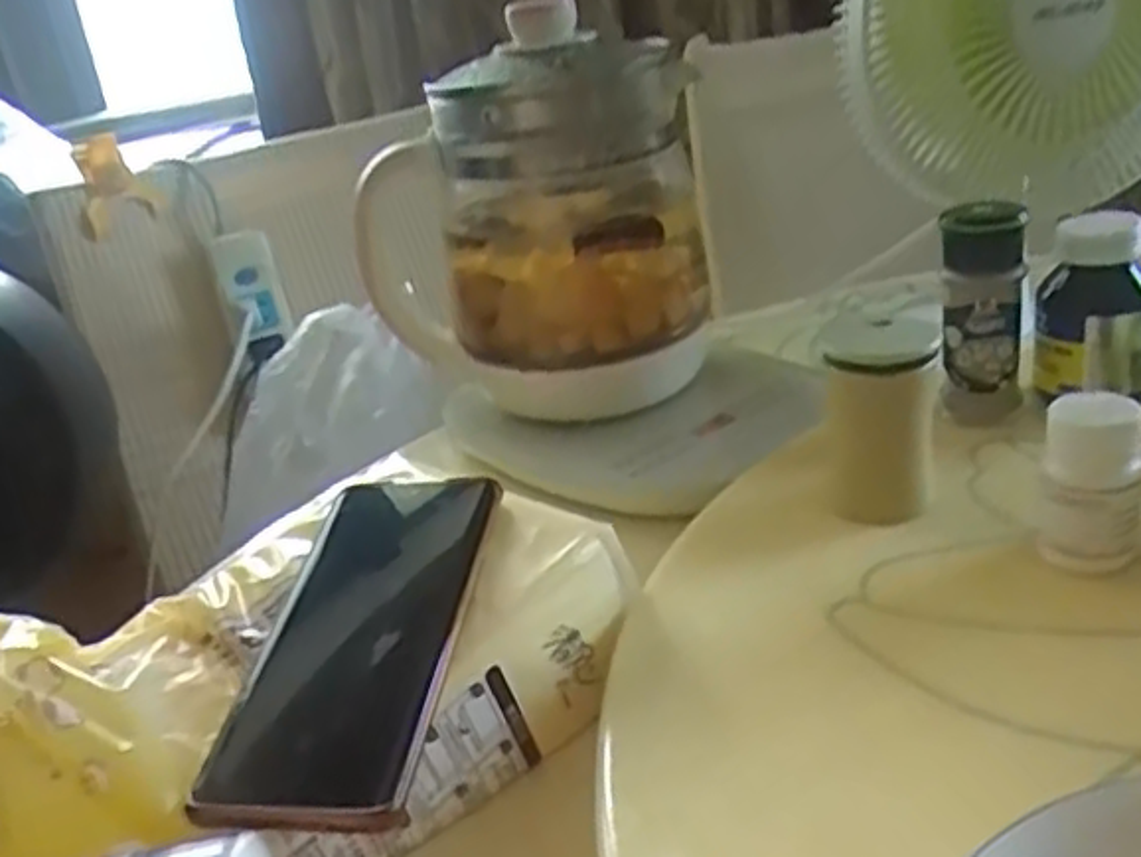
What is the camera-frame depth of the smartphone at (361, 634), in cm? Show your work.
Edges: (392, 483), (289, 829)
Actual size across the line of sight ~ 13.5 cm
Size in pixels = sqrt((392 - 289)**2 + (829 - 483)**2) = 361 px
Focal length ~ 1100 px
Depth = focal length * actual size / size in pixels = 1100 * 13.5 / 361 = 41.1 cm
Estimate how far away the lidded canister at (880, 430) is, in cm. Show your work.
Edges: (877, 315), (873, 525)
Actual size across the line of sight ~ 9.5 cm
Size in pixels = sqrt((877 - 873)**2 + (525 - 315)**2) = 210 px
Depth = focal length * actual size / size in pixels = 1100 * 9.5 / 210 = 49.8 cm
